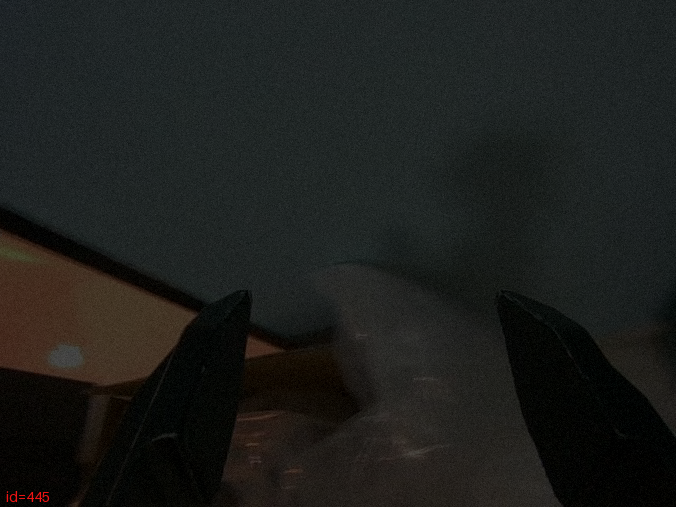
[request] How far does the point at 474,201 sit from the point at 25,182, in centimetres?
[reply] 28.7cm
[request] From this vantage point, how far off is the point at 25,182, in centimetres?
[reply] 24.0cm
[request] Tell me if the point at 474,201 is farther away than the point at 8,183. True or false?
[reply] true
